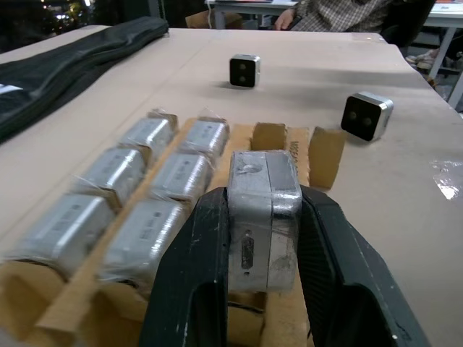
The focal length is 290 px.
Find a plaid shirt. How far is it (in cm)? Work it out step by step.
Location: (335, 16)
Endpoints: (298, 16), (385, 16)
Span in the image = 385 - 298 = 87 px
Physical span ~ 30.7 cm
Depth = focal length * physical span / span in the image = 290 * 30.7 / 87 = 102.3 cm
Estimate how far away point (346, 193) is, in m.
0.22
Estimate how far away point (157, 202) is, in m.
0.14
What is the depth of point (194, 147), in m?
0.18
